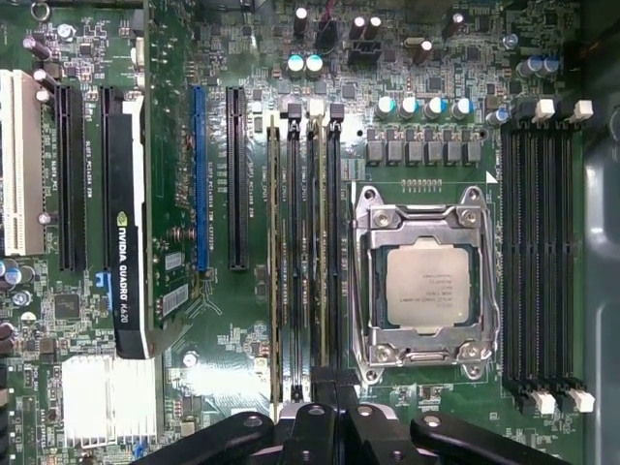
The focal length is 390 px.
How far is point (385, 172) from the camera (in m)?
0.20
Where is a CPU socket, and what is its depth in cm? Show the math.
Location: (422, 261)
Opposite edges: (420, 206), (426, 365)
Size in pixels = sqrt((426 - 420)**2 + (365 - 206)**2) = 159 px
Real size ~ 8.2 cm
Depth = focal length * real size / size in pixels = 390 * 8.2 / 159 = 20.1 cm
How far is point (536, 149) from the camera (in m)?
0.20
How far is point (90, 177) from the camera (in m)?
0.19
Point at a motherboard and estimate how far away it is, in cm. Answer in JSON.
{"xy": [257, 194], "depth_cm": 19.7}
